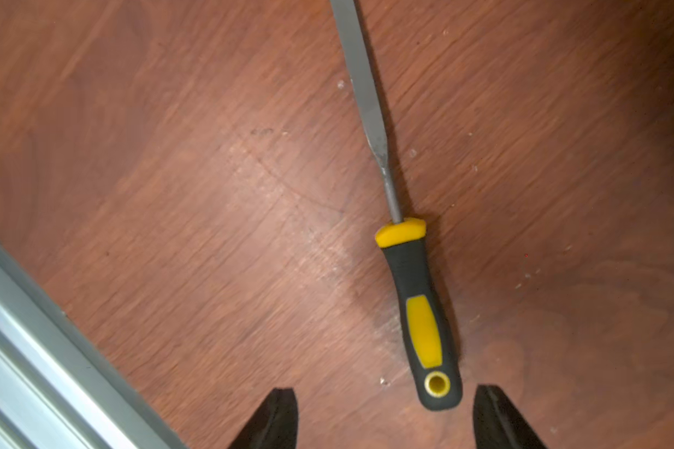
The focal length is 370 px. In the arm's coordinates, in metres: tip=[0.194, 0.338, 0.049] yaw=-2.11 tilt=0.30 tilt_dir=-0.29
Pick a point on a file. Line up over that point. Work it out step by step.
File: pixel (414, 300)
Going straight down, the gripper lands at: (400, 342)
Gap right in the picture ≈ 0.005 m
Gap up in the picture ≈ 0.015 m
Picture right, in the arm's axes = (cos(yaw), sin(yaw)) = (cos(-2.11), sin(-2.11)) = (-0.513, -0.858)
Picture up, in the arm's axes = (-sin(yaw), cos(yaw)) = (0.858, -0.513)
Move = gap right × picture right + gap up × picture up = 0.005 × (-0.513, -0.858) + 0.015 × (0.858, -0.513) = (0.010, -0.012) m
New position = tip + move = (0.194, 0.338) + (0.010, -0.012) = (0.204, 0.326) m
Distance to move = √(0.010² + (-0.012)²) = 0.016 m
Lined up before moving (within 0.02 m)? 0.016 < 0.02, so yes
